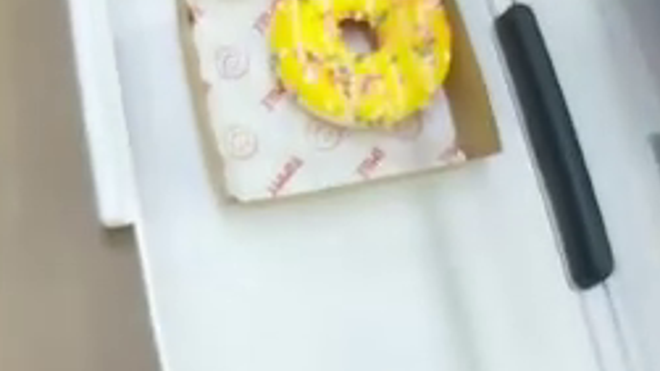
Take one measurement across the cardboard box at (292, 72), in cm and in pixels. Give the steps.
True size ≈ 14.8 cm
Edges: (193, 92), (469, 37)
Size in pixels = √((469 − 193)² + (92 − 37)²) = 281 px
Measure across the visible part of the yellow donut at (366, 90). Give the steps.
True size ≈ 9.3 cm
Edges: (269, 39), (450, 39)
Size in pixels = 450 − 269 = 181 px
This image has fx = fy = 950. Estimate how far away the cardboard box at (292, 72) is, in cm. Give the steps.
Depth = focal length × true size / size in pixels = 950 × 14.8 / 281 = 50.0 cm
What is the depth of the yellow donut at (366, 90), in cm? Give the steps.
Depth = focal length × true size / size in pixels = 950 × 9.3 / 181 = 48.8 cm
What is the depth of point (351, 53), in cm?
46.9
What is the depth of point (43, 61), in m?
0.475
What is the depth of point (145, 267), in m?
0.427
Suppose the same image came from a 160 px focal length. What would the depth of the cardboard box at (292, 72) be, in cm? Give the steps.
Depth = focal length × true size / size in pixels = 160 × 14.8 / 281 = 8.4 cm
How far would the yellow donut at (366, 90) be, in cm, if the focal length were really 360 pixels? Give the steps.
Depth = focal length × true size / size in pixels = 360 × 9.3 / 181 = 18.5 cm
